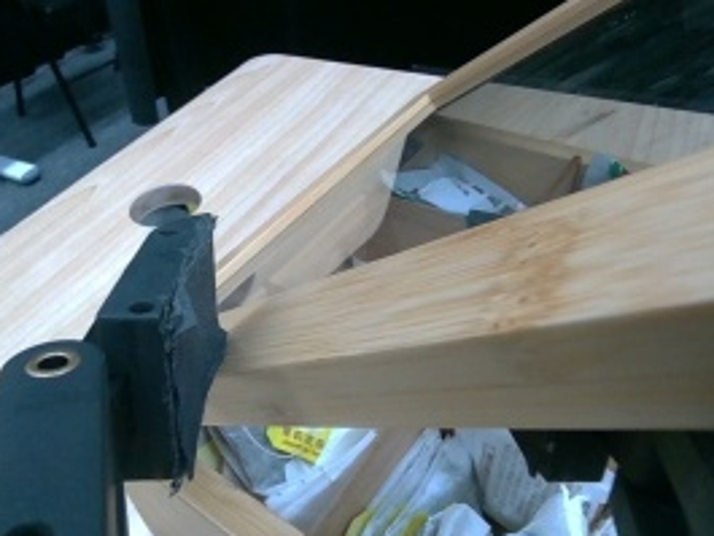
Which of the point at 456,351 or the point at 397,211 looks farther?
the point at 397,211

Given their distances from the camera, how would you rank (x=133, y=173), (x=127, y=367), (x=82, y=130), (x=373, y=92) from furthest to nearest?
1. (x=82, y=130)
2. (x=373, y=92)
3. (x=133, y=173)
4. (x=127, y=367)

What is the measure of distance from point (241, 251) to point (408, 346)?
0.156 metres

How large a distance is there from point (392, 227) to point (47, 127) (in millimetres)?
1983

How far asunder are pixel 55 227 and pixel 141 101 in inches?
44.62

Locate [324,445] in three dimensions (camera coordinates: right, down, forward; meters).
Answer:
(-0.011, 0.061, 0.198)

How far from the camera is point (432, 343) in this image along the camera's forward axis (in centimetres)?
7.6

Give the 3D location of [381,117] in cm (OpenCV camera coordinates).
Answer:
(1.8, -12.1, 47.5)

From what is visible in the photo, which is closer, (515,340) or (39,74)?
(515,340)

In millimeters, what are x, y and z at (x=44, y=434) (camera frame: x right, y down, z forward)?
(-34, 18, 61)

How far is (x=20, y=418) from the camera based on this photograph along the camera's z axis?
0.063 metres

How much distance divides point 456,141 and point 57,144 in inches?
71.85

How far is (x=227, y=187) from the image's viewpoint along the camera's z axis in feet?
1.349

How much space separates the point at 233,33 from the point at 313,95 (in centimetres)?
105.4

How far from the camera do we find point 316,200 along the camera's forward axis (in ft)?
0.835

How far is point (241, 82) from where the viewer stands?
1.783 feet

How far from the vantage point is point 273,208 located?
38.9cm

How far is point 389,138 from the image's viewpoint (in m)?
0.292

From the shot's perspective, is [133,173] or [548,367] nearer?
[548,367]

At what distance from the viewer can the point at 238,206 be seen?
393 mm

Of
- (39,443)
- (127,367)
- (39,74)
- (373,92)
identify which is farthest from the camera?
(39,74)

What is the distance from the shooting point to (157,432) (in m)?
0.083

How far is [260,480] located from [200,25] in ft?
4.805
